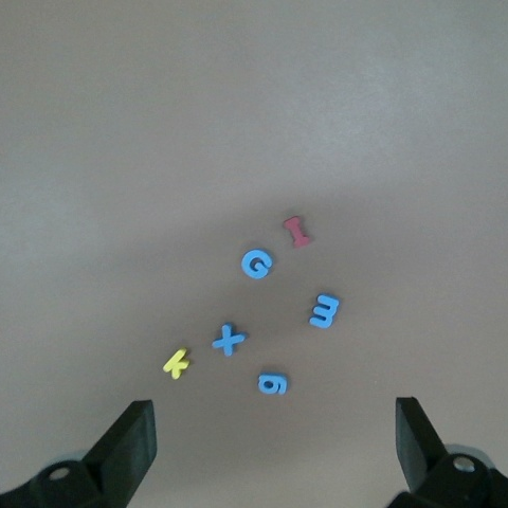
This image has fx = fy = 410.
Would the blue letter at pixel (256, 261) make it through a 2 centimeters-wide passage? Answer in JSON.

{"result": false}

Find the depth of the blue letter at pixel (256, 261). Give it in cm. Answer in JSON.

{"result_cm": 45.6}

